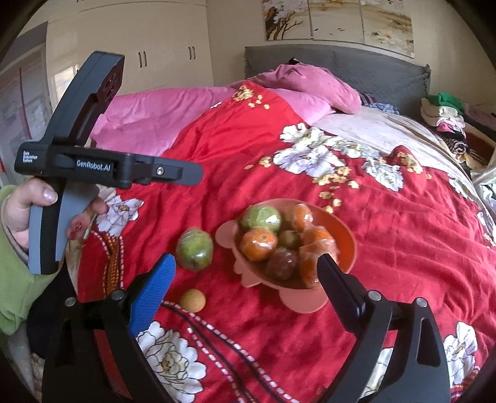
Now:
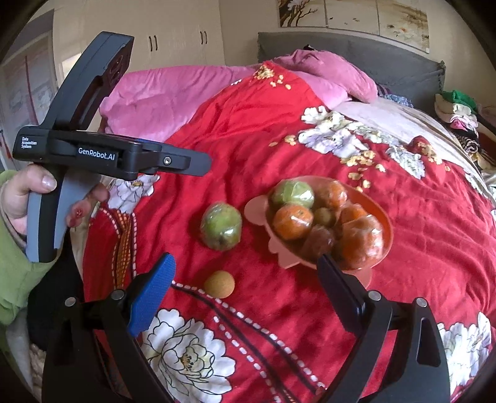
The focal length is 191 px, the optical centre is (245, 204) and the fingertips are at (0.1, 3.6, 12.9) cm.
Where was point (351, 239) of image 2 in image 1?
[305, 262]
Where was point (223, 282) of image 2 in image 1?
[195, 299]
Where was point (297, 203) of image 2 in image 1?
[262, 227]
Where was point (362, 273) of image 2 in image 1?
[316, 294]
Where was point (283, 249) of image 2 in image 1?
[246, 270]
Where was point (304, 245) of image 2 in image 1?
[267, 266]
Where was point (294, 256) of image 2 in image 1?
[256, 276]
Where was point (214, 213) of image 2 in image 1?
[187, 238]
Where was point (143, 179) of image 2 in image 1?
[130, 203]
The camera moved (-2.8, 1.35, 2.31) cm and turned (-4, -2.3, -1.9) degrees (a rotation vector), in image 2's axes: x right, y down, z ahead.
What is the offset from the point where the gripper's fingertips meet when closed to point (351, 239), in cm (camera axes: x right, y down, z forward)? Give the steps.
Match in image 1: (305, 262)
Lens distortion: too large to triangulate
Depth by eye: about 13.4 cm
Right of the camera: about 8.5 cm
Down from the camera: about 2.8 cm
Offset = (right, down, depth) - fingertips = (8.5, 2.8, 13.4) - (0.1, 3.6, 12.9) = (8.4, -0.8, 0.5) cm
Between the fingers? no
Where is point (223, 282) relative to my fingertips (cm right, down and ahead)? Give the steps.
Match in image 1: (195, 299)
Lens distortion: too large to triangulate
Depth by eye: about 15.6 cm
Right of the camera: about -1.9 cm
Down from the camera: about 6.9 cm
Offset = (right, down, depth) - fingertips = (-1.9, 6.9, 15.6) - (0.1, 3.6, 12.9) = (-2.0, 3.3, 2.7) cm
Between the fingers? no
